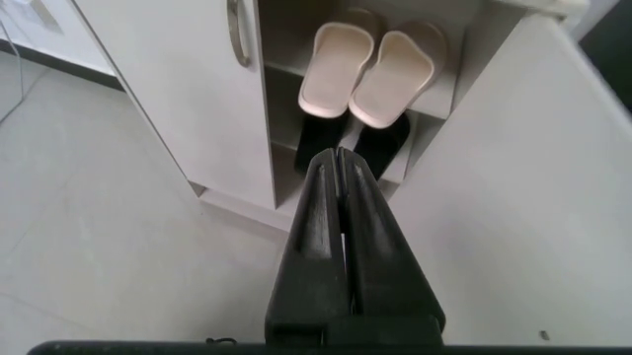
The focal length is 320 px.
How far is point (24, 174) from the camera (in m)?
1.007
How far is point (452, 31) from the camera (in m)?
0.525
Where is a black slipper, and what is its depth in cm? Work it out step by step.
Pixel: (380, 142)
Endpoints: (364, 128), (397, 151)
Span in pixels = √((397 − 364)² + (151 − 128)²) = 40 px
Physical span ≈ 8.1 cm
Depth = focal length × physical span ÷ span in pixels = 320 × 8.1 ÷ 40 = 64.8 cm
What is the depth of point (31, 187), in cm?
98.4
